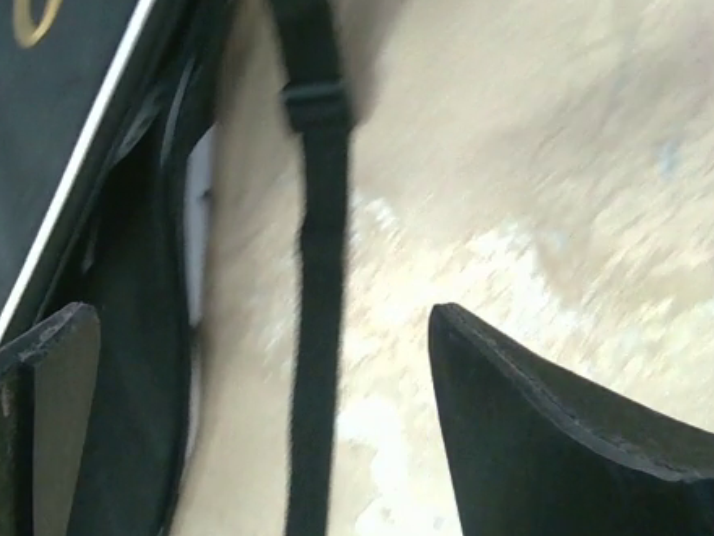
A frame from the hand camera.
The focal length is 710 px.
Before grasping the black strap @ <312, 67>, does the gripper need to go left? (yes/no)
no

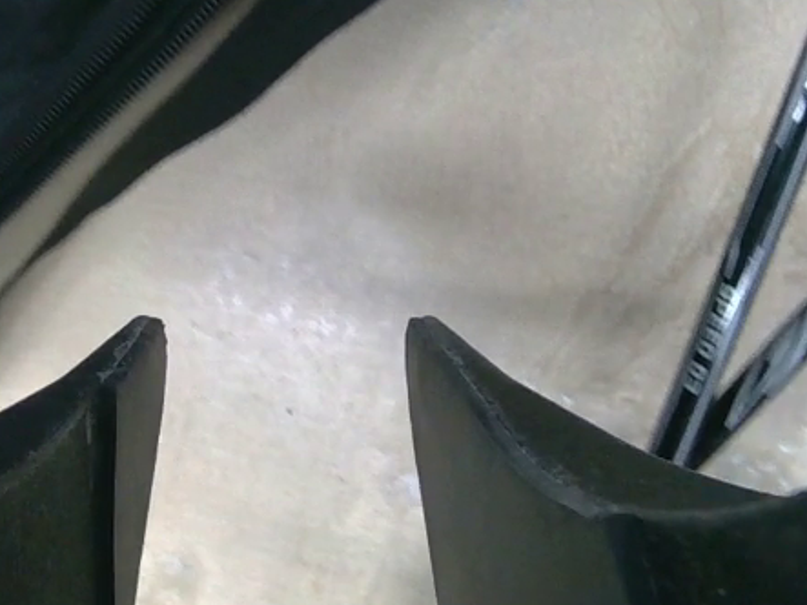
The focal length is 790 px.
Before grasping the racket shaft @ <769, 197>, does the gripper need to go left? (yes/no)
no

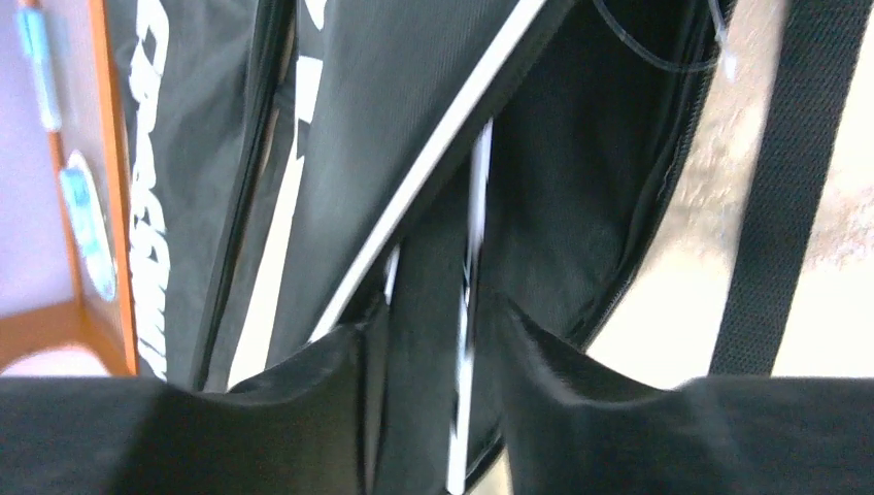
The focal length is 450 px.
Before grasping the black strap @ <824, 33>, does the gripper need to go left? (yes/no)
no

